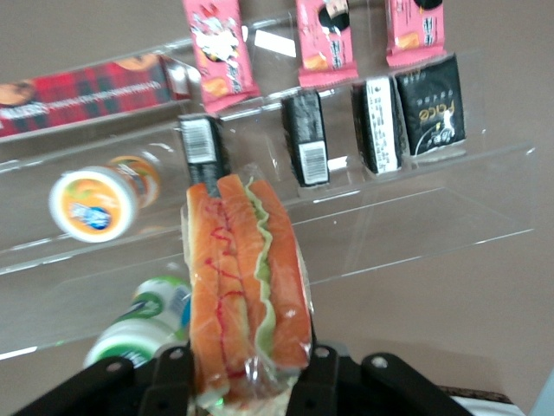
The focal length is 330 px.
Of the point at (x=325, y=360) and the sandwich at (x=246, y=287), which sits deeper in the scene? Answer: The sandwich at (x=246, y=287).
farther from camera: the point at (x=499, y=116) or the point at (x=531, y=358)? Answer: The point at (x=531, y=358).
The point at (x=510, y=326): how much farther than the point at (x=254, y=92) in cm? Answer: 16.0 cm.
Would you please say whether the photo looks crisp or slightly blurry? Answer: Slightly blurry
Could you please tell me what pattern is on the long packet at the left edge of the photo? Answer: Red and black plaid
Kindly provide the distance between the sandwich at (x=246, y=287) and the point at (x=510, y=326). Report lengths in cm. Answer: 52.5 cm.
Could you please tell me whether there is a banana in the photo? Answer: No, there isn't
